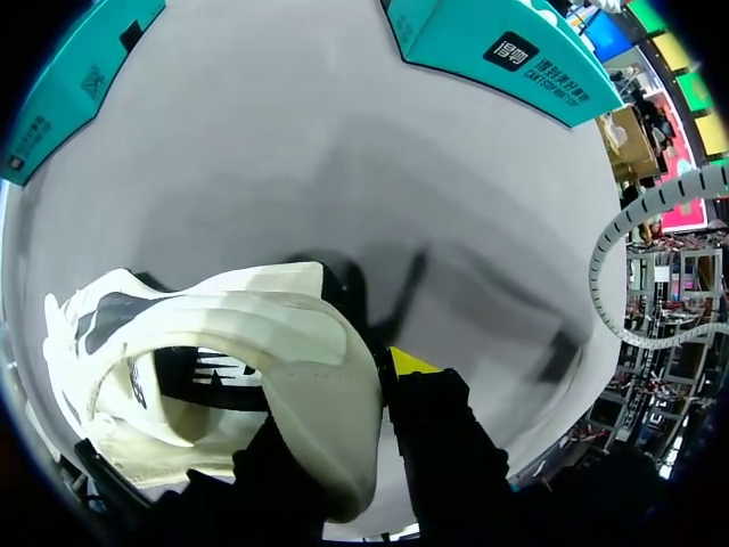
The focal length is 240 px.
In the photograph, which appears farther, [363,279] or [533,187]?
[533,187]

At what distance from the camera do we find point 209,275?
152 mm

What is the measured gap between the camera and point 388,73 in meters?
0.19

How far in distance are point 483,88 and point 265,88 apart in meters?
0.26

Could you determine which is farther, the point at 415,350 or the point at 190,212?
the point at 415,350

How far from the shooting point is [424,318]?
19.3 centimetres

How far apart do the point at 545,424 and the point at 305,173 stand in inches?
18.89

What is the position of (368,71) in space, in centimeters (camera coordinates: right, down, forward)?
(-0.1, -19.2, 18.8)

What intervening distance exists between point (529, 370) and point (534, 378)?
0.082ft

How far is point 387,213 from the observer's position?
0.19m

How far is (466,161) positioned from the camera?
21.0 cm

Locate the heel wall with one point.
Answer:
[325, 389]

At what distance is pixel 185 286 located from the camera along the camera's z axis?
0.15 m

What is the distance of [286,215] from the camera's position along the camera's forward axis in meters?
0.17

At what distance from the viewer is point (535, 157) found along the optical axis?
24.3 centimetres

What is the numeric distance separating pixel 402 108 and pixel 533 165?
0.18 m

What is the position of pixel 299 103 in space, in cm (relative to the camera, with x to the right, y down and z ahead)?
(-6.2, -13.9, 17.1)

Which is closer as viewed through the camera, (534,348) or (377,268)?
(377,268)
